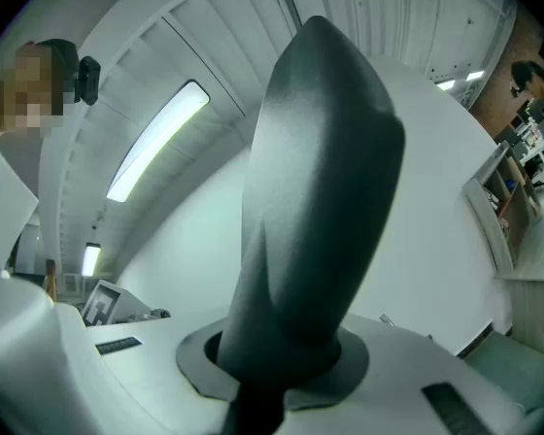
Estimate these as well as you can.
point (163, 156) z distance from camera ... 127 cm
point (201, 123) z distance from camera ... 119 cm
point (206, 151) distance to camera ... 143 cm
foreground pick, point (413, 208) vs point (172, 200) ... point (413, 208)
camera-to-point (352, 218) distance ... 4 cm
sensor-to-point (227, 181) distance ... 119 cm
3D dist point (352, 218) to point (206, 151) ... 171 cm
